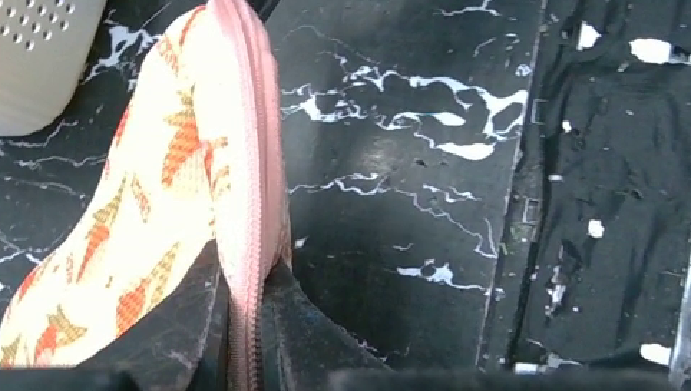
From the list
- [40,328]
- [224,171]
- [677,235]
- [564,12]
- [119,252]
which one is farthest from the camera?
[564,12]

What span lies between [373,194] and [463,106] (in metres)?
0.063

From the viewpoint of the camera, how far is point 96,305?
21.1 centimetres

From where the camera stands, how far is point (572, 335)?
302mm

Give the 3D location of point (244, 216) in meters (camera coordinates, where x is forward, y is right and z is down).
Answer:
(0.128, -0.021, 0.004)

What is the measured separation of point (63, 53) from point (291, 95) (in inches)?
5.37

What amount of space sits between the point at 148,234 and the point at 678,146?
0.244 metres

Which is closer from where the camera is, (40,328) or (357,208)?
(40,328)

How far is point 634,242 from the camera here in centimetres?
30.4

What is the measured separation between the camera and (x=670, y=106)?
309 mm

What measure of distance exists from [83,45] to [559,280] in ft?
0.959

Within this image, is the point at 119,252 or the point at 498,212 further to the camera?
the point at 498,212

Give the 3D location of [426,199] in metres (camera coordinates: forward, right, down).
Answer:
(0.321, 0.039, 0.002)

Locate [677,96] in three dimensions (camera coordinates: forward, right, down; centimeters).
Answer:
(30.9, 15.2, -4.6)

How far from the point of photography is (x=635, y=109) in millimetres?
312

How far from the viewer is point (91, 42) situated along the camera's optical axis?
1.184 feet

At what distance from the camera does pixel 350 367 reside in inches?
3.11

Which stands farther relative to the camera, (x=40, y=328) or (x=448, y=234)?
(x=448, y=234)

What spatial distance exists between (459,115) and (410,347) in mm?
118

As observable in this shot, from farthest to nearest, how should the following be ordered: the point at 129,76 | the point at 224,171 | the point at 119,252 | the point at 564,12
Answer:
the point at 129,76 → the point at 564,12 → the point at 119,252 → the point at 224,171

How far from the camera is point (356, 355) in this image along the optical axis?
0.277 feet

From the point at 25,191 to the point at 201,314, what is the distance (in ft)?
1.070

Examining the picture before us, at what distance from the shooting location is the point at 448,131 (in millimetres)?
325
